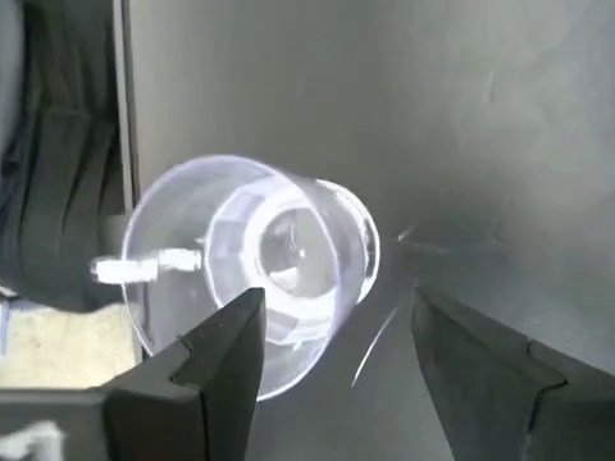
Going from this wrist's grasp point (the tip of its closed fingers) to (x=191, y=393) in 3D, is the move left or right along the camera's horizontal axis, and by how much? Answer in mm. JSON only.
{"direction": "left", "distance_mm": 23}

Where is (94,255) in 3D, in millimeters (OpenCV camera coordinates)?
(-292, 34, 556)

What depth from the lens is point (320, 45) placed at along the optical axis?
0.197 metres

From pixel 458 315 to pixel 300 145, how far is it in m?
0.137

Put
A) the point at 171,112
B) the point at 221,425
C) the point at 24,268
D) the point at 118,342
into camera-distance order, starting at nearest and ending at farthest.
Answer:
the point at 221,425 → the point at 171,112 → the point at 24,268 → the point at 118,342

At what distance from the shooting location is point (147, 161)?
235mm

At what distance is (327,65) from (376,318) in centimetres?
12.2

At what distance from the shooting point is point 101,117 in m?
0.580

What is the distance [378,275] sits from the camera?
0.197 meters

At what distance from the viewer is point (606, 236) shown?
163mm

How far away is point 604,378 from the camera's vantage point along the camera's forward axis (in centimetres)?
6.2

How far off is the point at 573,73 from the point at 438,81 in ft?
0.165

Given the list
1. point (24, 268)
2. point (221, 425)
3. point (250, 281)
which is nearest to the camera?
point (221, 425)

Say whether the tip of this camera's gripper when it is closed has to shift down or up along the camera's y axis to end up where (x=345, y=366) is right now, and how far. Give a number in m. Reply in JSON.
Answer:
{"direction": "down", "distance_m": 0.049}

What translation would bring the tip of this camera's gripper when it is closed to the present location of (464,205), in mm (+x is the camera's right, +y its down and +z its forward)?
(60, -30, 72)

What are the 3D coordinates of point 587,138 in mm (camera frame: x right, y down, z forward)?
(109, -36, 164)

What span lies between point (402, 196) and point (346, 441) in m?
0.125

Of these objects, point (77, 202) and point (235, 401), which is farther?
point (77, 202)

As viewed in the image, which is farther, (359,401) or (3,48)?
(3,48)

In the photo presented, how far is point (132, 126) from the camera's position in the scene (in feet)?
0.779

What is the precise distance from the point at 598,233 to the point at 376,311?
0.096 m

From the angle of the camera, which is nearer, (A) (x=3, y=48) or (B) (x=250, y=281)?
(B) (x=250, y=281)

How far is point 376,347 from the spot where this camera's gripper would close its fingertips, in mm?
101

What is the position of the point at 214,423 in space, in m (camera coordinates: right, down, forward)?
(-0.014, 0.030, 0.063)

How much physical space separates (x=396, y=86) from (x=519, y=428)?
0.513 ft

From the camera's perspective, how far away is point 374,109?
0.191 meters

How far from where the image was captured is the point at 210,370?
0.062 m
